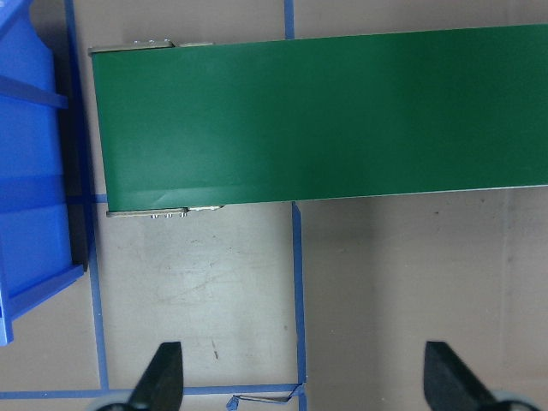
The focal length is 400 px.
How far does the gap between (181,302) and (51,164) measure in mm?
209

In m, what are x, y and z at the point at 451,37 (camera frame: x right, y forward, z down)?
(0.163, 0.369, -0.158)

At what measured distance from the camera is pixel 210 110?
1.243ft

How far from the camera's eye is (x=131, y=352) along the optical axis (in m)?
0.48

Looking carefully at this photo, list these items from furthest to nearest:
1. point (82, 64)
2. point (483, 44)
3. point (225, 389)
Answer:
point (225, 389)
point (82, 64)
point (483, 44)

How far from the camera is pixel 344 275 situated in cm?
46.5

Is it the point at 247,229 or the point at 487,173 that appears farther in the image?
the point at 247,229

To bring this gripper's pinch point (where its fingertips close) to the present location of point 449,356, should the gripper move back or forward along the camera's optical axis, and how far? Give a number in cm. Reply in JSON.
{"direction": "back", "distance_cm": 2.9}

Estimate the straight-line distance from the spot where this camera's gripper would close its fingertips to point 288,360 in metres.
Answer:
0.34

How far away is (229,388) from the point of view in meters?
0.48

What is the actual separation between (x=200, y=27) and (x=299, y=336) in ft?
1.21

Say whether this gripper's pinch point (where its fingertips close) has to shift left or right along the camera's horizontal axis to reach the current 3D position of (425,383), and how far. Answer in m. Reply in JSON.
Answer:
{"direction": "right", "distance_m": 0.042}

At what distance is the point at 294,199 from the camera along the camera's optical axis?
38.3 centimetres

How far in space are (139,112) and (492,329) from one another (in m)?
0.46

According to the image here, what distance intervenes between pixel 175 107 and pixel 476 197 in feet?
1.13

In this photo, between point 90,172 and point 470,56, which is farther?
point 90,172

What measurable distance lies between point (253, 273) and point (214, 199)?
12.2 cm

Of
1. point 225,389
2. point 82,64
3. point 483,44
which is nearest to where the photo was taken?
point 483,44

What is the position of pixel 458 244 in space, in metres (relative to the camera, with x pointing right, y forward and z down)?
(0.211, 0.459, 0.043)

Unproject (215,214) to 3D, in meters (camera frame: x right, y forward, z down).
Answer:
(-0.070, 0.458, 0.008)

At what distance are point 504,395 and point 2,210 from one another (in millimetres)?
578

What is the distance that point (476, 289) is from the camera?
0.47 meters

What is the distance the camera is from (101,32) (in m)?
0.43

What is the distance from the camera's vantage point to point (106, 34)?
43.5 cm

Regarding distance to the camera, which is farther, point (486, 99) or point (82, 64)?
point (82, 64)

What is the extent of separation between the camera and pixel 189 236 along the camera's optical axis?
0.46 meters

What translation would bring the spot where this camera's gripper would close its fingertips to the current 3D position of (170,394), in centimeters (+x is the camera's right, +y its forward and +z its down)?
(-4.7, -3.1, 0.4)
